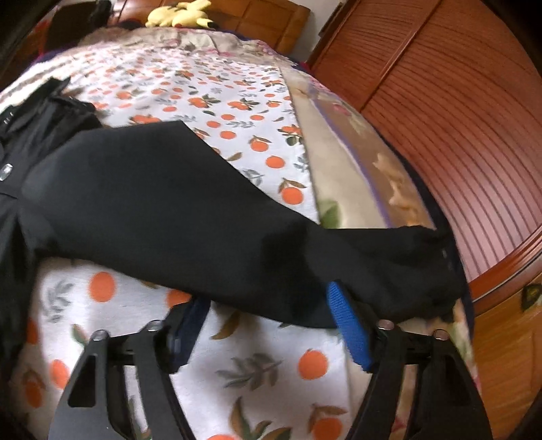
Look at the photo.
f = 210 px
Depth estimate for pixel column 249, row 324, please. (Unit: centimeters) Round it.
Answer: around 12 centimeters
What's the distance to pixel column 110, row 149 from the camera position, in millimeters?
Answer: around 95 millimeters
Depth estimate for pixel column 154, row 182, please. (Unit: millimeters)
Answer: around 104 millimeters
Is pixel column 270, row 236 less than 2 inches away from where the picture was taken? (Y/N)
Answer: N
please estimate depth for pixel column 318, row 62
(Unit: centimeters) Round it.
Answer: around 94 centimeters
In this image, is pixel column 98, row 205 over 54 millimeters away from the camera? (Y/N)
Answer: Y
